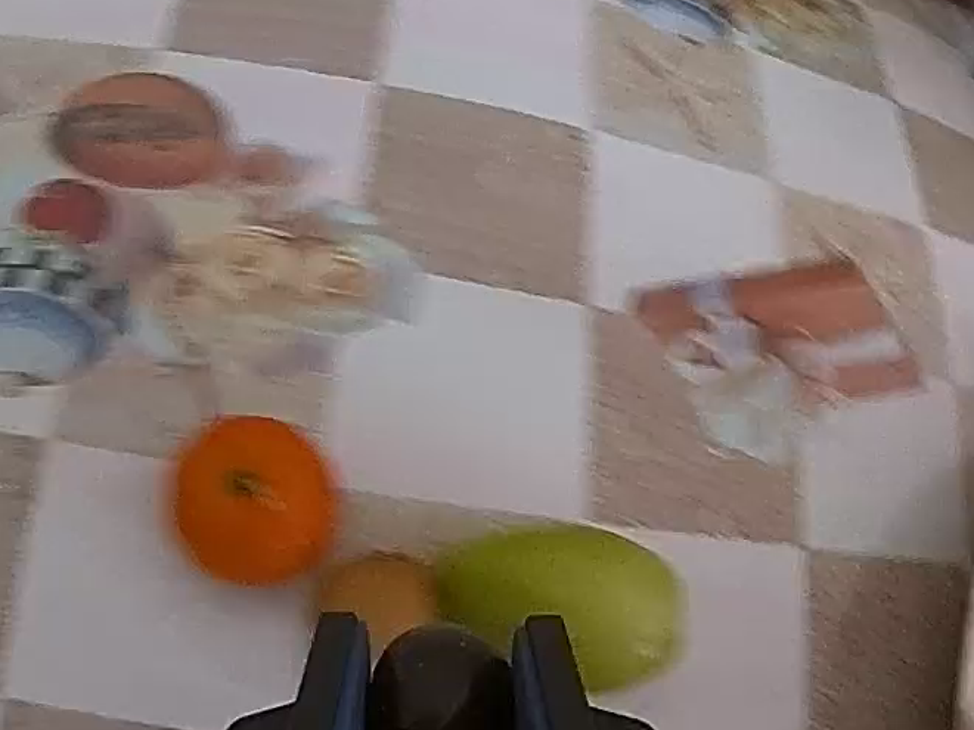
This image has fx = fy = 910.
Query: To centre the orange @ <256, 499> in the shot, which way should the camera pan, left or right?
Result: left
Query: Tapping the small dark round fruit @ <437, 713> on its left side as the camera sees it: will that move the small dark round fruit @ <437, 713> away from the orange @ <256, 499>?
Result: yes
Query: If the orange @ <256, 499> were put where the small dark round fruit @ <437, 713> is and the small dark round fruit @ <437, 713> where the orange @ <256, 499> is, would the small dark round fruit @ <437, 713> be moving toward the camera?
Result: no
